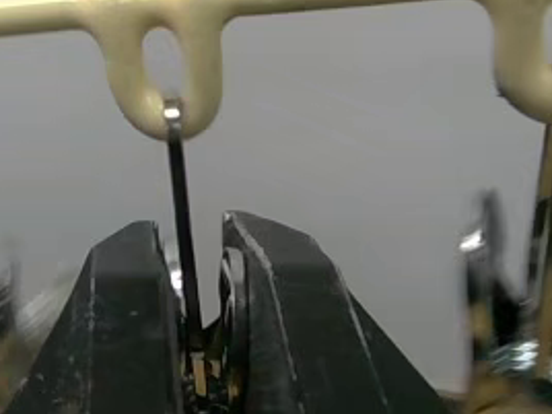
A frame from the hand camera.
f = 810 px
What's the range from the camera to the point at <536, 75>? Give it in cm. Format: JSON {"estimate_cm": 12.6}
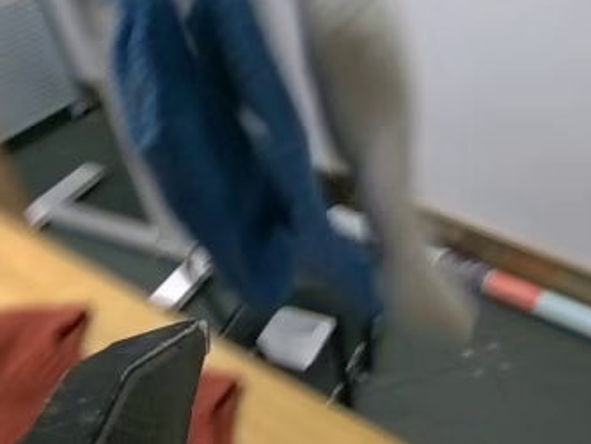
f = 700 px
What's the range from the camera to the point at <128, 404>? Give it in cm. Format: JSON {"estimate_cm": 7.7}
